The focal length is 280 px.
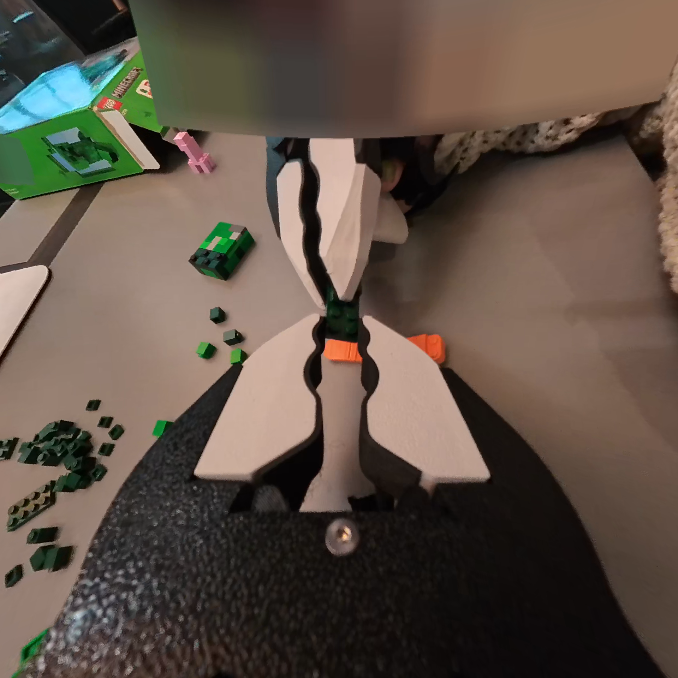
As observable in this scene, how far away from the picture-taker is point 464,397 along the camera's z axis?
8.3 cm

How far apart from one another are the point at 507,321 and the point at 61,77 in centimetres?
67.0

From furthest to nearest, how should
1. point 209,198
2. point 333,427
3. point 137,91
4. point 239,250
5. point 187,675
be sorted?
point 137,91 > point 209,198 > point 239,250 > point 333,427 > point 187,675

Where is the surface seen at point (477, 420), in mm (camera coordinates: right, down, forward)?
(37, 22, 76)

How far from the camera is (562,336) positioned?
6.19 inches

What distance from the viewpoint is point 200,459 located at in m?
0.066

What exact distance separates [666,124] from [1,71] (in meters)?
4.104

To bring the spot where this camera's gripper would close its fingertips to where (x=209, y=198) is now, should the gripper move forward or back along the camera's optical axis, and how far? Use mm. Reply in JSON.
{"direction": "forward", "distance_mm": 169}

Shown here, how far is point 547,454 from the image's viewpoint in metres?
0.135

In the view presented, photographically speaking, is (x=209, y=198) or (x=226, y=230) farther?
(x=209, y=198)

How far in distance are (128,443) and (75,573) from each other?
0.072 metres

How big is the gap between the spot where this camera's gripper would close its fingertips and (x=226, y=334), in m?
0.105

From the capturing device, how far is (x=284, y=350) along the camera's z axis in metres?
0.102

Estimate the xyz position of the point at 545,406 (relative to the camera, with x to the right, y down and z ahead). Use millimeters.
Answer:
(104, 34, 144)

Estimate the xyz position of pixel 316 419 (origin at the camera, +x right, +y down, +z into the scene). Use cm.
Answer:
(-0.6, 2.1, 7.6)

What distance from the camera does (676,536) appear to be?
0.369 feet

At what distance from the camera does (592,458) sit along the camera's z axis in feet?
0.426

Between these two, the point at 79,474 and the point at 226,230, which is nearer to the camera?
the point at 79,474

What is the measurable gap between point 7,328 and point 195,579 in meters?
0.402

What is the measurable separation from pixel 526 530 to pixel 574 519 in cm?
1.1

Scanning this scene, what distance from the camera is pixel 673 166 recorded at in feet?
0.436

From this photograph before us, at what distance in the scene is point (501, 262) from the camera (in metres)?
0.187

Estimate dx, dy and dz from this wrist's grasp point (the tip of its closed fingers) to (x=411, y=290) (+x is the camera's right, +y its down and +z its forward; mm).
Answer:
(49, -24, 51)

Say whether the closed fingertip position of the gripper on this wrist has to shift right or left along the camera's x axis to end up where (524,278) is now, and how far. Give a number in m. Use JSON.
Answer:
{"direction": "right", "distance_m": 0.116}

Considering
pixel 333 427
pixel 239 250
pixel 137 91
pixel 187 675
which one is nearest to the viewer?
pixel 187 675

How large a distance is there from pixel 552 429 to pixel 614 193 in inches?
6.65

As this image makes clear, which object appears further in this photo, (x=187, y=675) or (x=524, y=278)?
(x=524, y=278)
